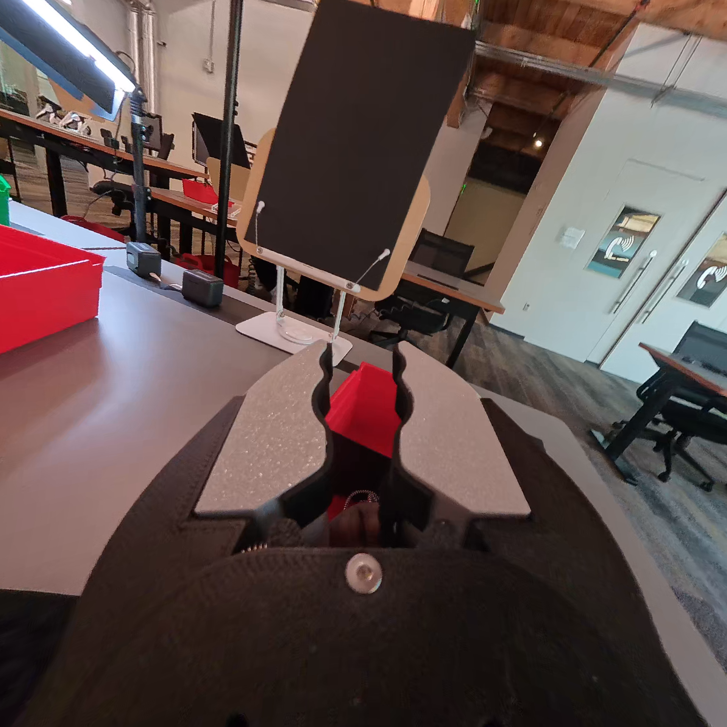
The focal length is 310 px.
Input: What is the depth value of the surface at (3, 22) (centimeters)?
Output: 53.1 cm
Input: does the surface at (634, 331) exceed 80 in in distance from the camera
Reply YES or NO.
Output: YES
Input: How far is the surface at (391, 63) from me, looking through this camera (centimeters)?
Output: 51.8 cm
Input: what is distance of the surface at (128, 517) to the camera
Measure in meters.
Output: 0.062 m
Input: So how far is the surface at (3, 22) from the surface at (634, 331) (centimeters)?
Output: 563.0 cm
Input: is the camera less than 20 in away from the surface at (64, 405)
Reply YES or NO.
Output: YES
